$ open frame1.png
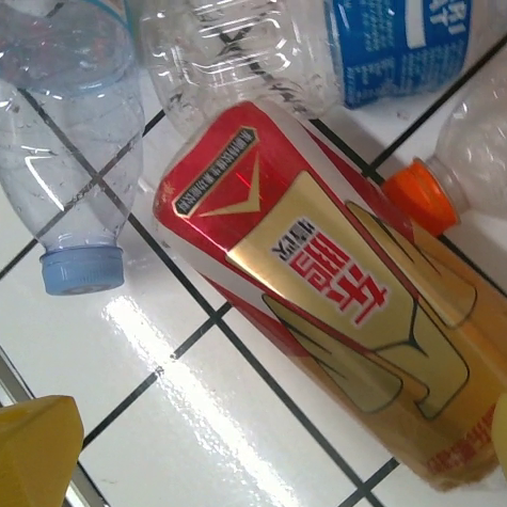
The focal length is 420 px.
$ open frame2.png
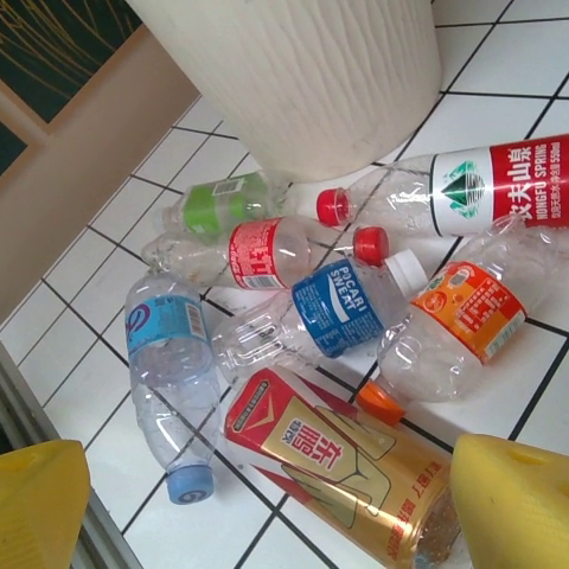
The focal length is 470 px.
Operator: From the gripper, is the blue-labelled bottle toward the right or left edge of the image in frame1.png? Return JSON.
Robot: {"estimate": "right"}
